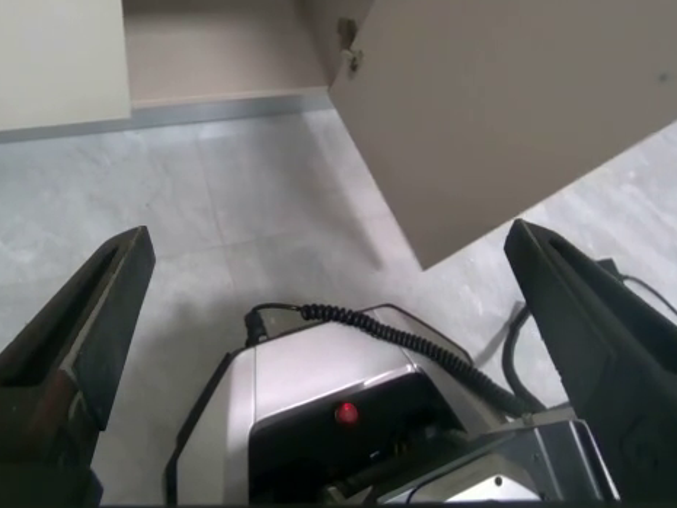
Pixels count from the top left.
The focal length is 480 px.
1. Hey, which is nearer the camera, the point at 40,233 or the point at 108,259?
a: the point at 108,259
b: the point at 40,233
a
